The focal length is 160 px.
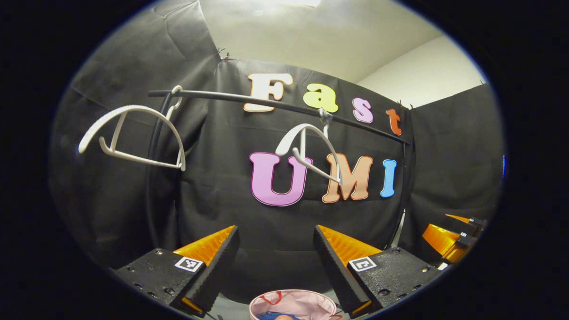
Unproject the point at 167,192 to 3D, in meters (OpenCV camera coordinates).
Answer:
(-0.482, 0.158, 0.483)

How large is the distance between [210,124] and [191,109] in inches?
5.25

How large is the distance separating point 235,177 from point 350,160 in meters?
0.632

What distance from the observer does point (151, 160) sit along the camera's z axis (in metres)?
0.193

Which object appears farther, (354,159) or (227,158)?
(354,159)

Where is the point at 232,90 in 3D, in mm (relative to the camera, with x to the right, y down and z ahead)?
(-283, -433, 718)

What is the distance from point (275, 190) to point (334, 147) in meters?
0.412

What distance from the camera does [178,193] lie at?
0.558 meters

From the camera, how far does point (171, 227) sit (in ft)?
1.557

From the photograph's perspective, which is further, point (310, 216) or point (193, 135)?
point (310, 216)

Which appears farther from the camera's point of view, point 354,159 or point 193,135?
point 354,159

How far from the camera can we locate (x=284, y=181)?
2.453 feet

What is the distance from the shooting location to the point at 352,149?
835 millimetres

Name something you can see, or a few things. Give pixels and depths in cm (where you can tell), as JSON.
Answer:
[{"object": "rail", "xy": [277, 105], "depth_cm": 31.3}, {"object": "pink laundry hamper", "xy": [306, 302]}]

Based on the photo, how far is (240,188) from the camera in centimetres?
69.7

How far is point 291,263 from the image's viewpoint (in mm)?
630

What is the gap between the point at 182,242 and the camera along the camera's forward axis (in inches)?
19.55

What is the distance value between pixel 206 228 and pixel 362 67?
8.720ft
